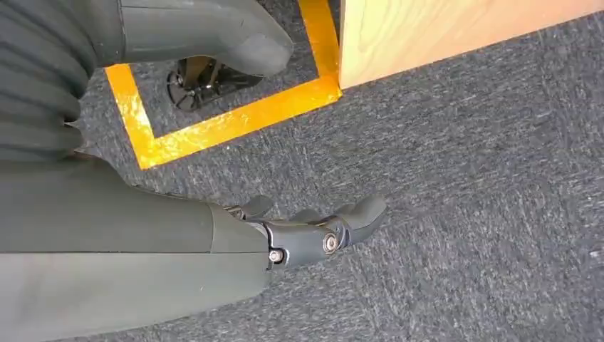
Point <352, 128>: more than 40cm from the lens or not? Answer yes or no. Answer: yes
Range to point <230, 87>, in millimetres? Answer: 590mm
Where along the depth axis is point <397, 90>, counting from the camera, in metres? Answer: 0.572m
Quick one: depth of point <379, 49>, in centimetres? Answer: 38.0cm
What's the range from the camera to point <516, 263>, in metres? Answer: 0.582m
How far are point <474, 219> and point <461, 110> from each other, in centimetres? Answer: 20.7cm
